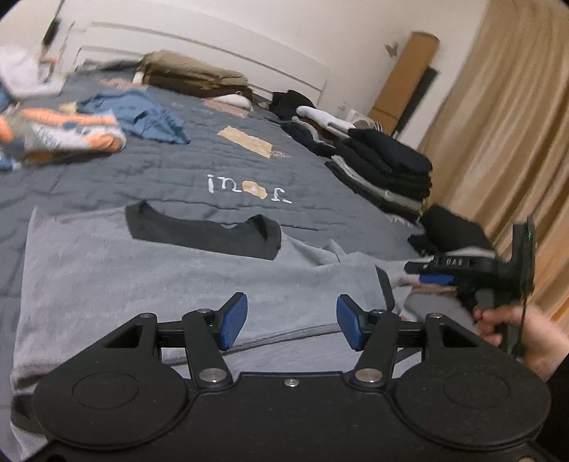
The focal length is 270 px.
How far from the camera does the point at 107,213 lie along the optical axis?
0.28 metres

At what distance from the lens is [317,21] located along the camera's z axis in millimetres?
1460

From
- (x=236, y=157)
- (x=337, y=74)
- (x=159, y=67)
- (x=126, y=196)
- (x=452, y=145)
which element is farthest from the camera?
(x=337, y=74)

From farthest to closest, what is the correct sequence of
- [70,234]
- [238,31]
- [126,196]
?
[238,31] → [126,196] → [70,234]

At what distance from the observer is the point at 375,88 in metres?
2.01

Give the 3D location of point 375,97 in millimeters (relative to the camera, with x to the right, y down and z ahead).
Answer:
(744, -1223, 2066)

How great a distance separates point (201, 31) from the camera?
121.1cm

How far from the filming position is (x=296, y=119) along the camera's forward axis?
1.28 metres

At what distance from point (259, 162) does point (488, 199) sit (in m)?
1.37

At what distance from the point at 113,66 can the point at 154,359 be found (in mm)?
1651

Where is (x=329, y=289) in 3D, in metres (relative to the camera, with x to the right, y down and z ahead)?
(0.051, 0.075, 0.352)

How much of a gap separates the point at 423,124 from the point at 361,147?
49.39 inches

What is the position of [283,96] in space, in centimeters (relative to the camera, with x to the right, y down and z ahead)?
(-5.5, -92.3, 161.4)

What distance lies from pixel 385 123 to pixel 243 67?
3.924ft

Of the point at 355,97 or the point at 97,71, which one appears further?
the point at 355,97

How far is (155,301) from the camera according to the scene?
221mm

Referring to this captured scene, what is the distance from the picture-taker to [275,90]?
166.8cm

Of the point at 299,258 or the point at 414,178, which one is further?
the point at 414,178

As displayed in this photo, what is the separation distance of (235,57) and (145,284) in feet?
5.53

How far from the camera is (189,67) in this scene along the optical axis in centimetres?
109.8

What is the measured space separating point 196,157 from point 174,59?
38.04 inches

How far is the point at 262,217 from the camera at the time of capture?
414mm

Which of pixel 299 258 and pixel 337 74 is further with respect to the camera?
pixel 337 74
